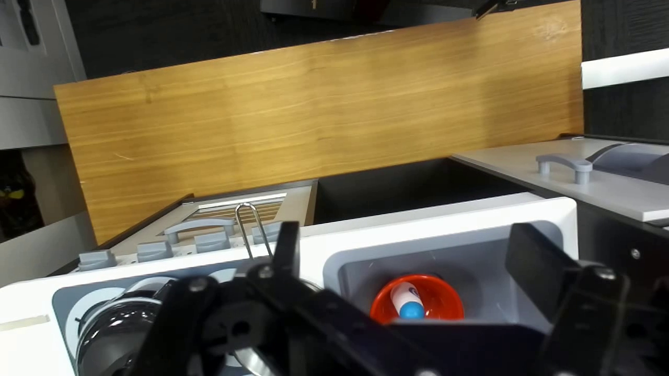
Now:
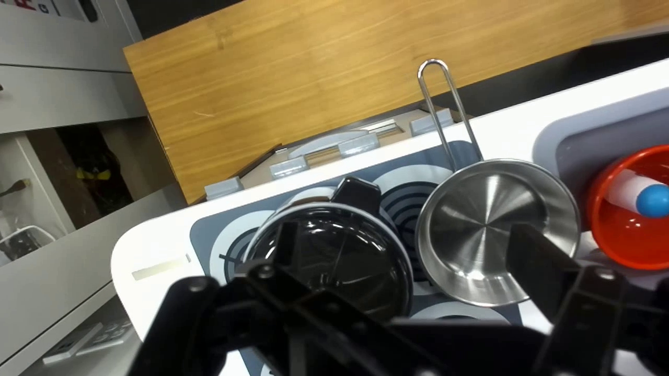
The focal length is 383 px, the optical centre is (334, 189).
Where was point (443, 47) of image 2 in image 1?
[344, 135]
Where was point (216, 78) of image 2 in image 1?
[140, 127]
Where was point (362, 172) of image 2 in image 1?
[199, 268]
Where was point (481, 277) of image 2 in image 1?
hidden
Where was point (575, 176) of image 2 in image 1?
[373, 282]
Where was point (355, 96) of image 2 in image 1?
[265, 163]
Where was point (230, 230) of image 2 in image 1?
[86, 300]
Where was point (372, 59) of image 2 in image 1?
[283, 134]
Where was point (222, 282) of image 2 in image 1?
[76, 340]
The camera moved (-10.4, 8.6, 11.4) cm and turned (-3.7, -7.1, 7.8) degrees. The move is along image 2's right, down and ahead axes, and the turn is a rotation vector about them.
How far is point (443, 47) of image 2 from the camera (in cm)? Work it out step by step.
Match in image 1: (344, 135)
Lens distortion: small
With the camera's turn undone = (344, 135) rotated by (3.7, 7.1, -7.8) degrees = (383, 105)
Disparity in x = 383 − 443 = -60 px
Pixels from centre = 383 − 334 = 49 px
Depth = (focal length × move right − pixels from centre × move ahead) ÷ disparity = (383 × (-10.4) − 49 × 11.4) ÷ (-60) = (-3983.2 − 558.6) ÷ (-60) = -4541.8 ÷ (-60) = 75.7 cm
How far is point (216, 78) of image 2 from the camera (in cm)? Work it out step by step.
Match in image 1: (140, 127)
Lens distortion: small
With the camera's turn undone = (140, 127) rotated by (3.7, 7.1, -7.8) degrees = (187, 128)
Disparity in y = 128 − 78 = 50 px
Pixels from centre = 128 − 189 = -61 px
Depth = (focal length × move down − pixels from centre × move ahead) ÷ disparity = (383 × 8.6 − (-61) × 11.4) ÷ 50 = (3293.8 − (-695.4)) ÷ 50 = 3989.2 ÷ 50 = 79.8 cm
